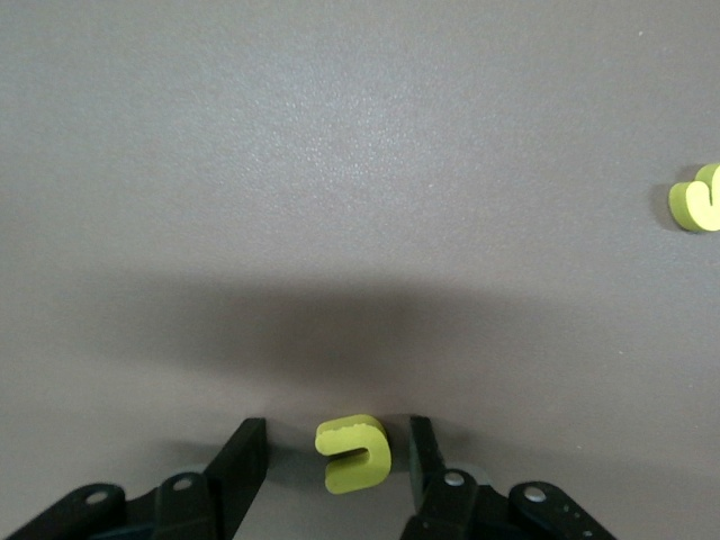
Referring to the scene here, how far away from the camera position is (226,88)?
0.14 m

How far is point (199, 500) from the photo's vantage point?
0.10m

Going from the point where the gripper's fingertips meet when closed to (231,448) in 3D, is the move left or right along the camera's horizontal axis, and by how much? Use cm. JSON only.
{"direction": "left", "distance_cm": 3.1}

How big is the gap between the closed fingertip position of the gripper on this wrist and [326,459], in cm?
1.1

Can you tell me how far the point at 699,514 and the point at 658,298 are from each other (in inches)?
3.29

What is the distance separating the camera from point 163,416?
0.492 feet

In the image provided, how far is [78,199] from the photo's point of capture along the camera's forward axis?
142mm

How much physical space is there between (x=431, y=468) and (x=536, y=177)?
0.324ft

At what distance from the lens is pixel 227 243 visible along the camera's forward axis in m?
0.14

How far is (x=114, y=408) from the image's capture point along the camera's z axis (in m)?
0.15

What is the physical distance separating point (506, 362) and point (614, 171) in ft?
0.25

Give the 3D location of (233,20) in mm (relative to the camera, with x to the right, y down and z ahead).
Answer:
(-41, -81, 138)

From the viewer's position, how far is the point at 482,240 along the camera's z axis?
0.485 ft

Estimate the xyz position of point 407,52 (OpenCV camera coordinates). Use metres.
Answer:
(0.014, -0.072, 0.141)

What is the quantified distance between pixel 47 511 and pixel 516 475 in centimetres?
14.2

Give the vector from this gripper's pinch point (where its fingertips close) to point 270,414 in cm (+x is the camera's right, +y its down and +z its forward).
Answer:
(-2.2, -1.4, -1.3)

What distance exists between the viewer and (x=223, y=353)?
0.15m

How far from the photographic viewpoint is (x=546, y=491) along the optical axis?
10.5 centimetres

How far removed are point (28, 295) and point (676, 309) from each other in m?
0.22

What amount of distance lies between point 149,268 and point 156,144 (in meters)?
0.04

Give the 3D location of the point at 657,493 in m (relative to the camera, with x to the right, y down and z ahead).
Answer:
(0.109, 0.081, 0.160)

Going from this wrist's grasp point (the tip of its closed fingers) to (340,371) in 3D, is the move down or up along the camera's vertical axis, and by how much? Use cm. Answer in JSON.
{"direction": "up", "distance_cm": 2.9}
